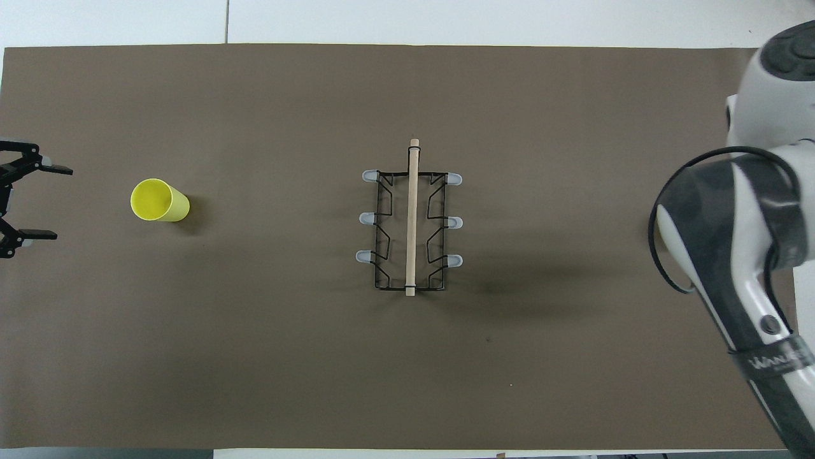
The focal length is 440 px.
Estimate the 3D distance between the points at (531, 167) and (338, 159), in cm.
38.8
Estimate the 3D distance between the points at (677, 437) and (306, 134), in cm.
91.7
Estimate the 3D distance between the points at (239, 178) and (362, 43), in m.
0.373
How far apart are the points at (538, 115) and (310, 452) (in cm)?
78.8
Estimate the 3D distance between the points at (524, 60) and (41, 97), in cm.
99.1
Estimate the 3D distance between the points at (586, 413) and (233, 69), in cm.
96.5
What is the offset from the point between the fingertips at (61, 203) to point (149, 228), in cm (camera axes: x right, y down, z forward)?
-3.1, 3.4, 25.5
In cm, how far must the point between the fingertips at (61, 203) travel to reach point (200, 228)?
26.6
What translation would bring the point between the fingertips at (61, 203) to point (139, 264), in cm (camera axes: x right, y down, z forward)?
-4.7, 10.3, 25.0
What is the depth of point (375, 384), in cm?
82.1
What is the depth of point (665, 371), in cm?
82.3
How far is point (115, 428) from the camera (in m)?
0.811
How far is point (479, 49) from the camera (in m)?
0.895
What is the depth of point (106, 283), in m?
0.842
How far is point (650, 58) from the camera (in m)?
0.893
